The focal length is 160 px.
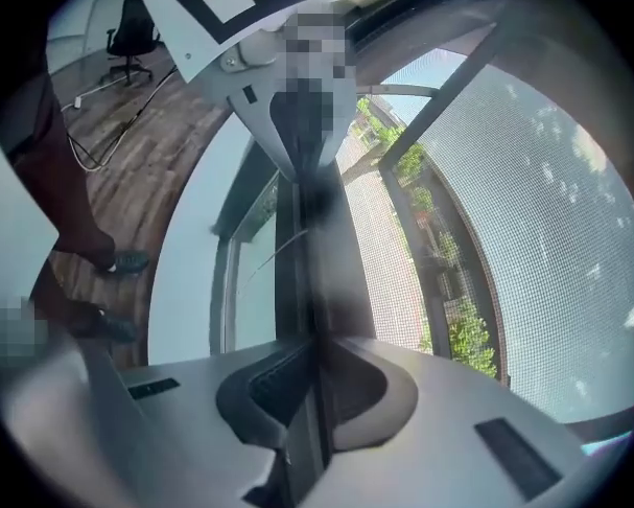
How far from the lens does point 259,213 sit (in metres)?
0.735

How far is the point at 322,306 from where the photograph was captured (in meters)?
0.115

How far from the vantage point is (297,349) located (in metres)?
0.077

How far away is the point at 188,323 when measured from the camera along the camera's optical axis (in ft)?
2.063

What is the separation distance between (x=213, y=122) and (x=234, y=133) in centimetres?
30.9

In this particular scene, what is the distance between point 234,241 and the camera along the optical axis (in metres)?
0.929

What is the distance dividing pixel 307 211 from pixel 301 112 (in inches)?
3.47

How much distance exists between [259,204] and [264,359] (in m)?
0.727

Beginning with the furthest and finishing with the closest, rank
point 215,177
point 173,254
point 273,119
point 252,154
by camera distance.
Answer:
1. point 215,177
2. point 173,254
3. point 252,154
4. point 273,119

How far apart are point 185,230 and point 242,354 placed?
1030mm

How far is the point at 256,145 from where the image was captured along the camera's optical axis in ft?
1.441

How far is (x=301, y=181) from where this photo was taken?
0.154 metres

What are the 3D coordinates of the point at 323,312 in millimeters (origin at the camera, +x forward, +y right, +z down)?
(114, 5, 44)

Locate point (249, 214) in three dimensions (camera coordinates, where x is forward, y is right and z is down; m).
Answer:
(0.759, -0.347, -0.201)

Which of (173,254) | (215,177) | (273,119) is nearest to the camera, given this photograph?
(273,119)

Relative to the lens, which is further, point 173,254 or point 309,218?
point 173,254

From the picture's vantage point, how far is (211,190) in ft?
3.085

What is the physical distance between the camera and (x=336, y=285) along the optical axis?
0.118 metres

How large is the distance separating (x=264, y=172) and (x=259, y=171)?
0.020 meters

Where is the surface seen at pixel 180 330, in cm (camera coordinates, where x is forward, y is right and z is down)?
(58.9, -67.9, 38.0)

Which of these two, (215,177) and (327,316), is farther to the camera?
(215,177)

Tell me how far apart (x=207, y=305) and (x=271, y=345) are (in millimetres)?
880

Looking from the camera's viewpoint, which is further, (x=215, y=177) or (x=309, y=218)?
(x=215, y=177)
